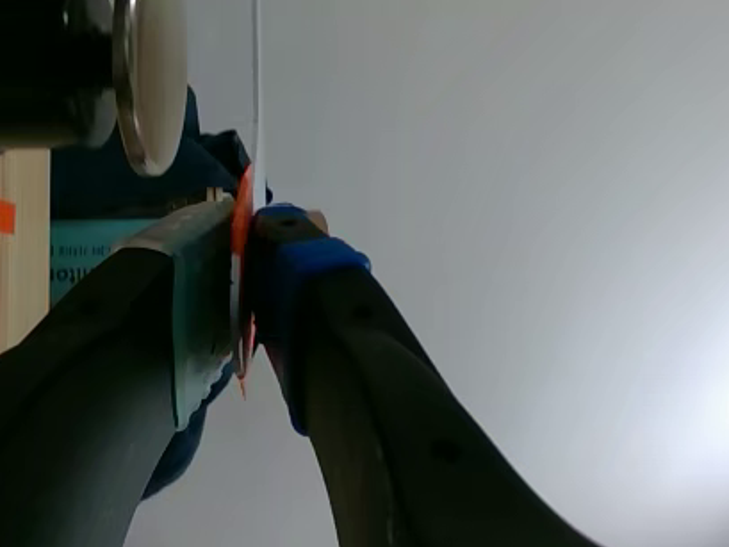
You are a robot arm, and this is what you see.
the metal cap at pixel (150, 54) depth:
127 mm
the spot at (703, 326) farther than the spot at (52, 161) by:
880 mm
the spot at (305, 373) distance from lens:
104 mm
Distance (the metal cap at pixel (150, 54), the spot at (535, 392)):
1454 mm
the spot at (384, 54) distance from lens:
953 mm
